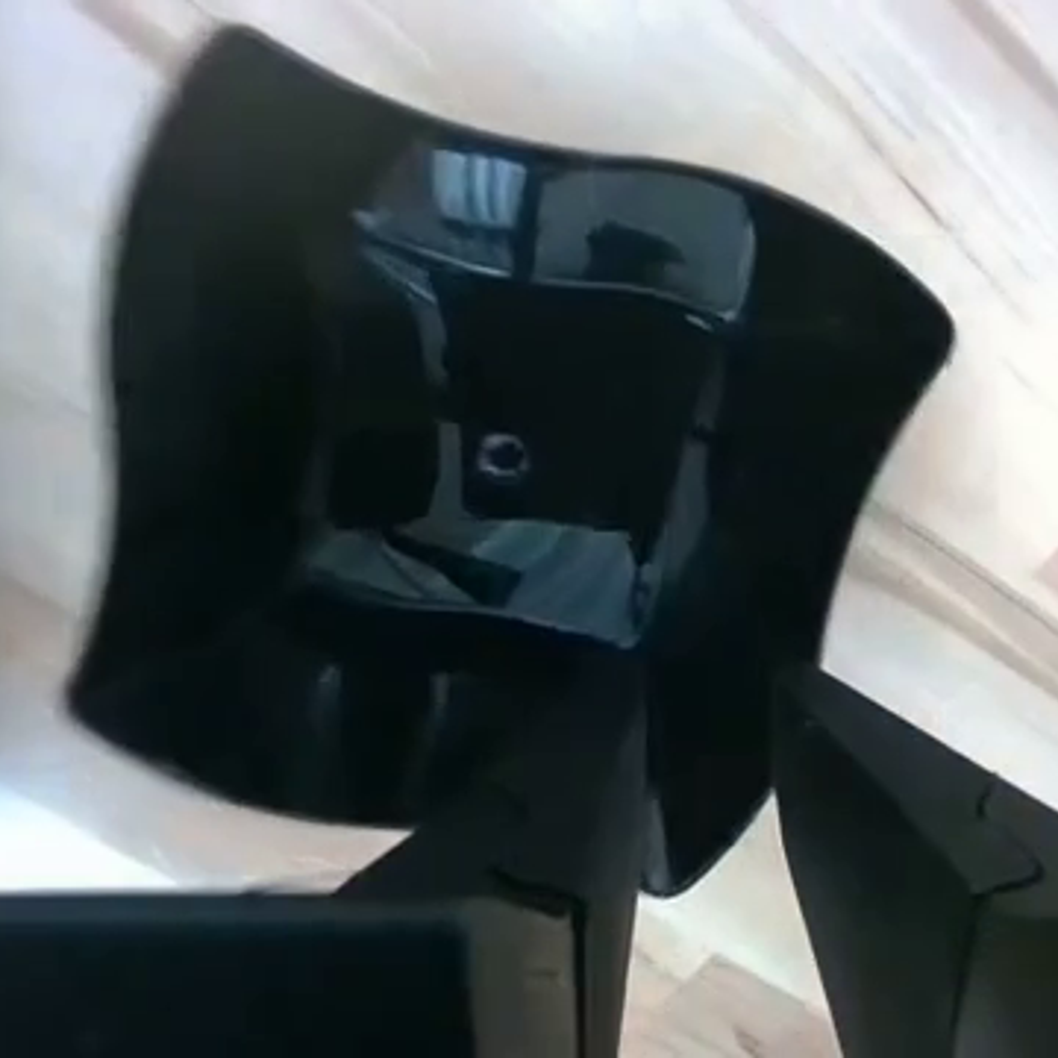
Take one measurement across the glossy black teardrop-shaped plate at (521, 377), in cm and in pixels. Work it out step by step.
True span ≈ 11.5 cm
Opposite edges: (110, 377), (831, 593)
Apparent span = √((831 - 110)² + (593 - 377)²) = 753 px
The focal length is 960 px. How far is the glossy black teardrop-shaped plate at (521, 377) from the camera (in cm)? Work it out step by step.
Depth = focal length · true span / apparent span = 960 · 11.5 / 753 = 14.7 cm
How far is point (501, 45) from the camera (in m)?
0.13
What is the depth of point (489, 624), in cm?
14.6
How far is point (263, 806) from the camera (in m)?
0.15
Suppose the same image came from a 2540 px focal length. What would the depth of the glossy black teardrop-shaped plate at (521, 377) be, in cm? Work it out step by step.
Depth = focal length · true span / apparent span = 2540 · 11.5 / 753 = 38.8 cm
